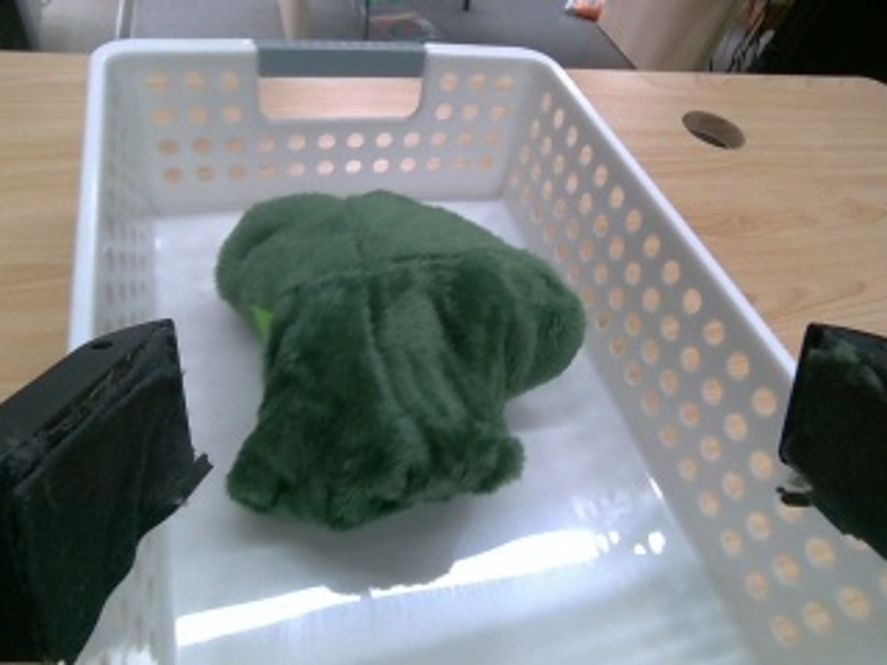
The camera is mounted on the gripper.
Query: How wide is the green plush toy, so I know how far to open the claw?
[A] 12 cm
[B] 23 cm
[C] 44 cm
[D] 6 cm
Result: [A] 12 cm
